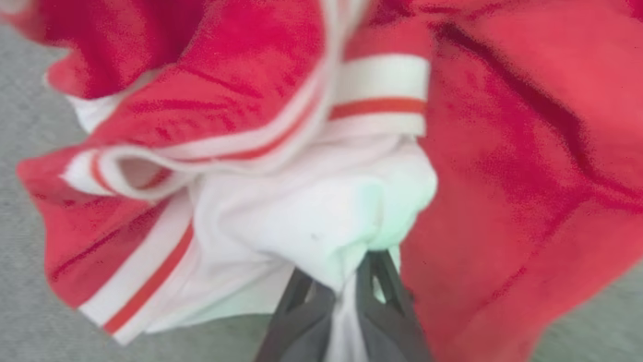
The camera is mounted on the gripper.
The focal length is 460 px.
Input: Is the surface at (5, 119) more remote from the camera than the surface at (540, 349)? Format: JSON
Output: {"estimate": true}
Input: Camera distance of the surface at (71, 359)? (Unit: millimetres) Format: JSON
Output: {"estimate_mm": 146}
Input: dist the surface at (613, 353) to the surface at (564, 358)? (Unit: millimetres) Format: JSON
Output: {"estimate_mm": 17}
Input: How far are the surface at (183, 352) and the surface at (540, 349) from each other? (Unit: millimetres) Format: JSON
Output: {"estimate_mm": 113}
